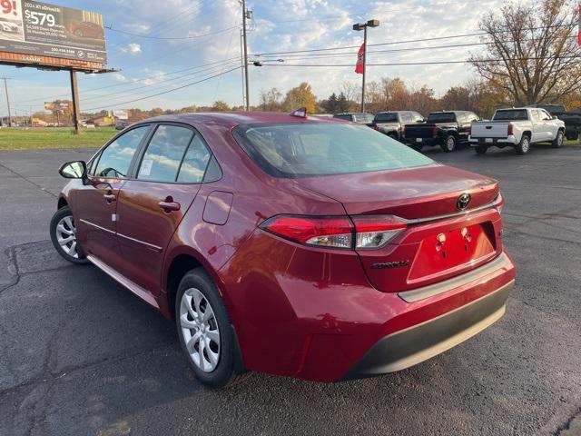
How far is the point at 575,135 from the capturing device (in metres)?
24.9

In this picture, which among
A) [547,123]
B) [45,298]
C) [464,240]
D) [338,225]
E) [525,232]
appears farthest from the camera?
[547,123]

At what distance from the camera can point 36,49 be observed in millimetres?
39438

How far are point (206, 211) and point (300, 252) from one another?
744mm

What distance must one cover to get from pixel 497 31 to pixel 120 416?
41473 mm

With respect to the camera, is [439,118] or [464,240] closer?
[464,240]

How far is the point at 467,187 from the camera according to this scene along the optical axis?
243cm

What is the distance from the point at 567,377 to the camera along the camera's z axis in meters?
2.75

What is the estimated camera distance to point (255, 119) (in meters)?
3.07

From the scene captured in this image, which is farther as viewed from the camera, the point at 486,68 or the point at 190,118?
the point at 486,68

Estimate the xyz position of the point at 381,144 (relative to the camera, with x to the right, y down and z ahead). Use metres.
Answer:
(0.68, -0.54, 3.27)

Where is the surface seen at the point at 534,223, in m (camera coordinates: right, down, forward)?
(3.69, 0.09, 6.64)

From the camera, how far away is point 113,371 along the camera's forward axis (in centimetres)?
286

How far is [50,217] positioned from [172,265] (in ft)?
18.3

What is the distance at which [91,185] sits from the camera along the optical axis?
4039 millimetres

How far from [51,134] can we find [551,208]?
47.0 metres

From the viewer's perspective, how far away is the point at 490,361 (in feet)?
9.71

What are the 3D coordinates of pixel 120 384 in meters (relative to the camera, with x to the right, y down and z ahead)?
(-1.05, 1.03, 2.71)

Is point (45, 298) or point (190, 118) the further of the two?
point (45, 298)

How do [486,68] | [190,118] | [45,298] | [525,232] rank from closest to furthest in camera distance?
[190,118], [45,298], [525,232], [486,68]

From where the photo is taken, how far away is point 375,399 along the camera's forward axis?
2.58 metres

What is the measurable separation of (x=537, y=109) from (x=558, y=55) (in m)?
20.0

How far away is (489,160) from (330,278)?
669 inches
